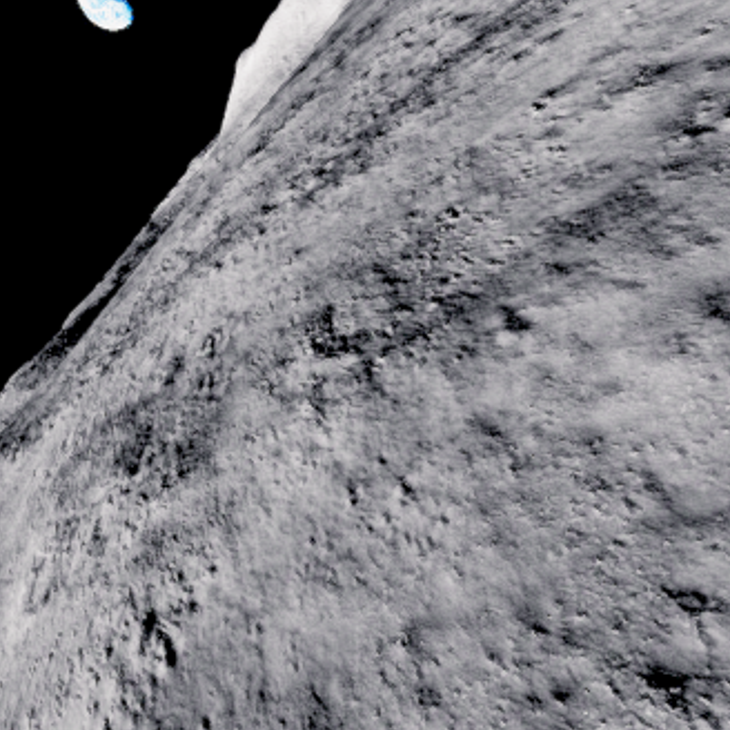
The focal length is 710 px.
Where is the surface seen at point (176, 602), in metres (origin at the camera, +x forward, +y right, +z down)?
(17.95, -4.94, 6.21)

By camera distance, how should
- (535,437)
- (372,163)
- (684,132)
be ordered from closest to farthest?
1. (535,437)
2. (684,132)
3. (372,163)

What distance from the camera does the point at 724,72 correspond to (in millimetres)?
15715

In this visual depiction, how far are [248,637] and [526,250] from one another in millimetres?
10676

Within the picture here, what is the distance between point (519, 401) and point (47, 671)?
17.8 meters

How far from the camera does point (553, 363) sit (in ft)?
44.6

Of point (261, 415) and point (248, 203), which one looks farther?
point (248, 203)

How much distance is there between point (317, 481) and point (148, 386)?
888 inches

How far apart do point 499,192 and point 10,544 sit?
36.5 meters

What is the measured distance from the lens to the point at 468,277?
18032 millimetres

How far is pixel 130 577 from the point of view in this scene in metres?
21.3

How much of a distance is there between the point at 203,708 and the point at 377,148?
24193 millimetres

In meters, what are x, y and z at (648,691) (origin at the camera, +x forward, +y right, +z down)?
(8.45, 3.39, 3.94)

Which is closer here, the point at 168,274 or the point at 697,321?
the point at 697,321

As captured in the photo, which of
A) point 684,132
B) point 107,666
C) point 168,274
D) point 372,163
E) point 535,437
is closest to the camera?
point 535,437

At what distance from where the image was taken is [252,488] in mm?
19066

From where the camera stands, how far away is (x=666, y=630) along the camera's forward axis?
8.79 metres

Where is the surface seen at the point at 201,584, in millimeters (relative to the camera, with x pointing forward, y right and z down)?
(17625, -4209, 5626)

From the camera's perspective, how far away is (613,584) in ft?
31.9

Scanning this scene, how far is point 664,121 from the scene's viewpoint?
1618 cm

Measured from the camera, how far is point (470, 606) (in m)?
11.1

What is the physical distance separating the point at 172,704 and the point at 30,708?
8.83 metres

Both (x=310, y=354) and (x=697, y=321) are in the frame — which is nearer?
(x=697, y=321)
